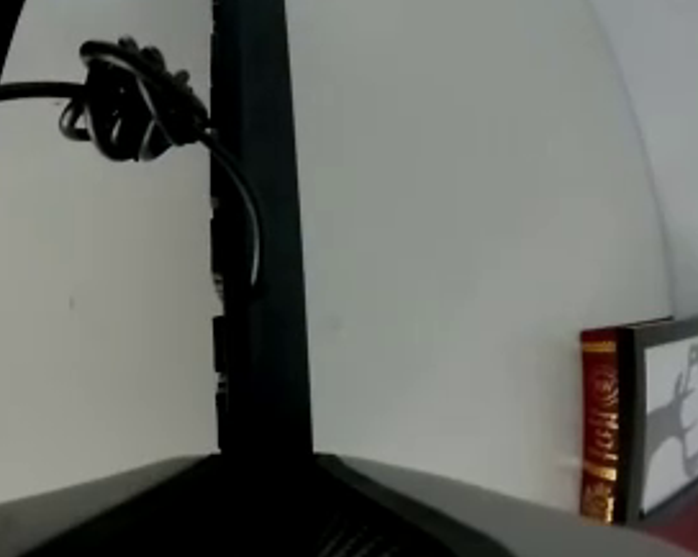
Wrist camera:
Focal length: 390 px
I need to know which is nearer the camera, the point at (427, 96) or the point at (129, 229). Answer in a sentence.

In this photo, of the point at (427, 96) and the point at (129, 229), the one closer to the camera is the point at (129, 229).

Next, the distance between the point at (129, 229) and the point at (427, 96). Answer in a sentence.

Measured in 3D, the distance from the point at (129, 229) to the point at (427, 96) is 9.0 inches.

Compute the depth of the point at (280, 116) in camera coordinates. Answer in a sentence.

The scene depth at the point at (280, 116) is 4.1 inches.

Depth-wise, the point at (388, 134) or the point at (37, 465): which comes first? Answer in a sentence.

Of the point at (388, 134) and the point at (37, 465), nearest the camera position is the point at (37, 465).

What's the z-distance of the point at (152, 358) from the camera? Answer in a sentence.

The point at (152, 358) has a depth from the camera of 7.2 inches.

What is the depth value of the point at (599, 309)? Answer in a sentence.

From the viewpoint of this photo, the point at (599, 309) is 12.5 inches away.

